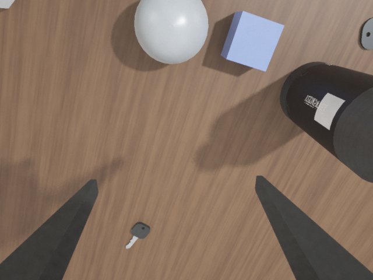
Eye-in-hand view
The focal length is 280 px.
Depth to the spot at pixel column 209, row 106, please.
It's about 27.0 cm away.
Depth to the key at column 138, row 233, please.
It's about 32.3 cm away.
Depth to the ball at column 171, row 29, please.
It's about 18.8 cm away.
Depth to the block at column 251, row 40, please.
It's about 22.0 cm away.
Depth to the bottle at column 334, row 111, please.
It's about 18.1 cm away.
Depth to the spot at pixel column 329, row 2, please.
It's about 23.8 cm away.
